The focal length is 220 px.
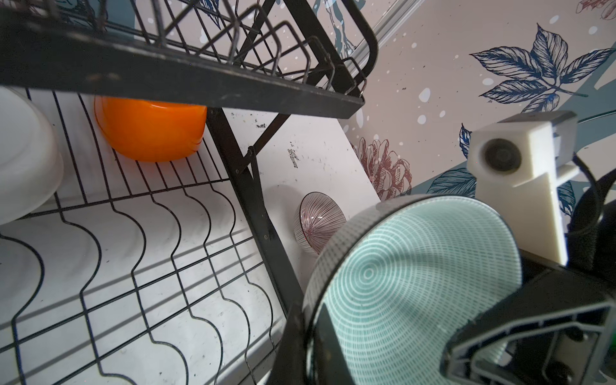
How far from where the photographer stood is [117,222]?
0.717 feet

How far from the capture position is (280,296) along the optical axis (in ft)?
0.969

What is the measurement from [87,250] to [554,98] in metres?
0.800

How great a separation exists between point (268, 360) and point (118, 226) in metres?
0.217

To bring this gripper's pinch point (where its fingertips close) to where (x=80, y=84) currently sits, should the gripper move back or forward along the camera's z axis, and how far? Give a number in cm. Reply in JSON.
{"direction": "back", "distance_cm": 3.4}

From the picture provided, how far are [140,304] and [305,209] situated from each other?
0.832 ft

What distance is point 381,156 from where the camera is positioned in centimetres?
72.1

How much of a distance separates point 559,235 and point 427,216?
0.084 meters

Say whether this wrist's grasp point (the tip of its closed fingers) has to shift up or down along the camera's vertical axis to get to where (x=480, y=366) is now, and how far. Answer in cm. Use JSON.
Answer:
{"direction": "down", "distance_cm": 3.0}

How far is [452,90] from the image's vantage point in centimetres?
56.6

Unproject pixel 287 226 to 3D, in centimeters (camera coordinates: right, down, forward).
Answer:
(-3.5, 6.6, 38.9)

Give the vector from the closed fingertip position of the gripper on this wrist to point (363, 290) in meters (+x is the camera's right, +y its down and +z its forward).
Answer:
(0.036, 0.009, 0.040)

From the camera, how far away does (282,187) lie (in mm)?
423

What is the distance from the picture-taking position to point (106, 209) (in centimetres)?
21.7

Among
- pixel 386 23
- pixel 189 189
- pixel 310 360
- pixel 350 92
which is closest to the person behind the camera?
pixel 310 360

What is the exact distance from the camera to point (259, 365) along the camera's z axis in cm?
25.3

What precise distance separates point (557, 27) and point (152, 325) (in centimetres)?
81.2

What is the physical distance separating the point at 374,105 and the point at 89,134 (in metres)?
0.687

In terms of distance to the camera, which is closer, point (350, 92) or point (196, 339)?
point (350, 92)

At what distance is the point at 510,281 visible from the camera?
113 millimetres

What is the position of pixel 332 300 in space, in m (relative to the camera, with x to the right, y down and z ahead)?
(0.014, 0.057, 0.117)

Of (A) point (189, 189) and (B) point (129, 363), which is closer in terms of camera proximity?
(B) point (129, 363)

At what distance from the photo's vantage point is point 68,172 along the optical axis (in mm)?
211

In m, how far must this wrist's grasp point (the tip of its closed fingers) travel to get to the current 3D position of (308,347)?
0.023

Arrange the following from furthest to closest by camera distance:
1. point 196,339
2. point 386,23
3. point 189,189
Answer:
point 386,23
point 189,189
point 196,339

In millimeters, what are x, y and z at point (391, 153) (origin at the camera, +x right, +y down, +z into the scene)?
(272, -102, 697)

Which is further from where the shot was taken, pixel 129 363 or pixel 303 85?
pixel 129 363
